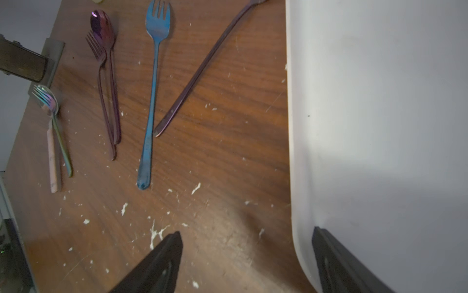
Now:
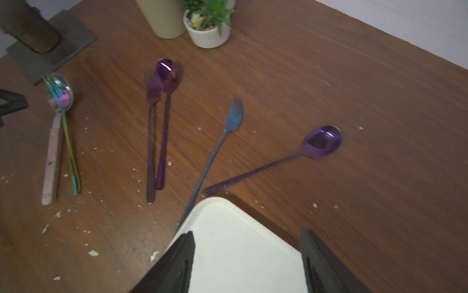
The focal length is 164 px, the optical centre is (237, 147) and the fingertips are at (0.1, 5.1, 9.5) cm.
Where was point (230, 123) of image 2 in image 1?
[157, 29]
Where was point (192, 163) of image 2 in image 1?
[139, 102]
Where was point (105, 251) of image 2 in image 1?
[92, 216]
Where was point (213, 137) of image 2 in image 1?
[152, 61]
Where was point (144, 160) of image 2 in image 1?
[103, 122]
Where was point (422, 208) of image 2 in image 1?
out of view
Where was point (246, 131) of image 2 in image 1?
[181, 31]
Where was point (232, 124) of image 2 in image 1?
[161, 29]
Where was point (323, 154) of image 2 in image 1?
out of view
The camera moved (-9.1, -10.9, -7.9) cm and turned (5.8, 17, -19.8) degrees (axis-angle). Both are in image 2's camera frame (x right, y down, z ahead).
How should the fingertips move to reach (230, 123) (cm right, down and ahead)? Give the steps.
In image 1: (157, 29)
Lens distortion: small
Without the rotation = (157, 29) rotated by (-5.8, -17, 19.8) degrees = (146, 6)
Shift in y = 6 - 123 = -117 px
Pixels from centre = 6 - 147 = -141 px
Depth = (focal length · move down - pixels from centre · move ahead) / shift = (164 · (-10.9) - (-141) · (-7.9)) / (-117) = (-1787.6 - 1113.9) / (-117) = -2901.5 / (-117) = 24.8 cm
Right of the camera ≈ -1.0 cm
Down from the camera ≈ -3.3 cm
From the fingertips = (right, down, depth) - fingertips = (-1.0, -3.3, 24.8) - (0.1, 5.1, 9.5) = (-1.1, -8.4, 15.3) cm
Between the fingers? no
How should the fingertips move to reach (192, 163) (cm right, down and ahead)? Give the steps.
In image 1: (139, 102)
Lens distortion: small
Without the rotation = (139, 102) rotated by (-5.8, -17, 19.8) degrees = (89, 65)
Shift in x = 89 - 192 = -103 px
Pixels from centre = 89 - 237 = -148 px
Depth = (focal length · move right - pixels from centre · move ahead) / shift = (164 · (-9.1) - (-148) · (-7.9)) / (-103) = (-1492.4 - 1169.2) / (-103) = -2661.6 / (-103) = 25.8 cm
Right of the camera = (x - centre x) · depth / focal length = (192 - 237) · 25.8 / 164 = -7.1 cm
Down from the camera = (y - centre y) · depth / focal length = (163 - 147) · 25.8 / 164 = 2.5 cm
From the fingertips = (right, down, depth) - fingertips = (-7.1, 2.5, 25.8) - (0.1, 5.1, 9.5) = (-7.2, -2.6, 16.3) cm
Between the fingers? no
